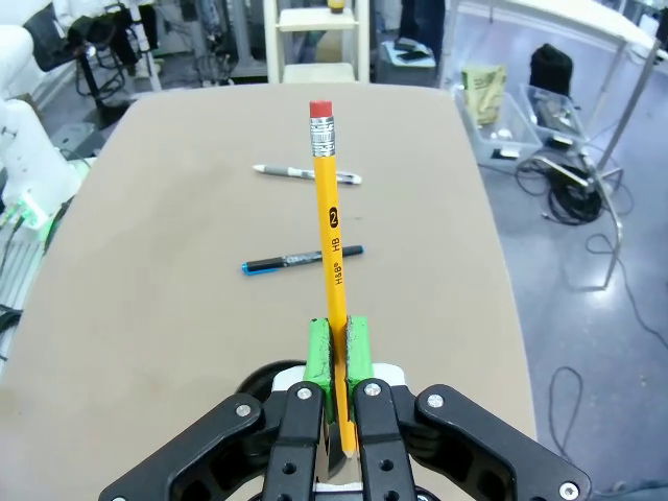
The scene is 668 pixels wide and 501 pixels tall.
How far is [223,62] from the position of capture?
2.111m

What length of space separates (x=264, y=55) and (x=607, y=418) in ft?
8.797

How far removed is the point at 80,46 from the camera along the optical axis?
156.3cm

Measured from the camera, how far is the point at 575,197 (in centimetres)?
168.1

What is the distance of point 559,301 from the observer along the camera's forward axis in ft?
4.518

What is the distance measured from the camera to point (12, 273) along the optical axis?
22.10 inches

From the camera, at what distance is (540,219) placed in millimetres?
1626

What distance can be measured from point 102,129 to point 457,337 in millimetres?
2464

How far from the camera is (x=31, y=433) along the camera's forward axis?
0.280m

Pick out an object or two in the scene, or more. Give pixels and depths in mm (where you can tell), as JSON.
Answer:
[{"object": "pencil", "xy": [331, 235]}, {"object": "white pen", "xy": [308, 173]}, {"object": "dark pen", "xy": [304, 258], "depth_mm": 401}]

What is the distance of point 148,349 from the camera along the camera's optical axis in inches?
13.62

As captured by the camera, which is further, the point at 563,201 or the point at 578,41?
the point at 578,41

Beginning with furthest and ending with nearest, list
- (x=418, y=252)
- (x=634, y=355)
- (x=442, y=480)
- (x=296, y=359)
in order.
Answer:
(x=634, y=355) → (x=418, y=252) → (x=296, y=359) → (x=442, y=480)

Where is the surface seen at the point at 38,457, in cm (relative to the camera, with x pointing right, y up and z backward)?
(-31.2, -21.0, -26.6)

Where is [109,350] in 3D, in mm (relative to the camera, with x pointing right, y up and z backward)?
(-239, -98, -343)

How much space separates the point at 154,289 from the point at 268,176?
0.205 m

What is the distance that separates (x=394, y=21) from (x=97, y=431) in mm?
2843

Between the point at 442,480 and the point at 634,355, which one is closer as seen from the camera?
the point at 442,480
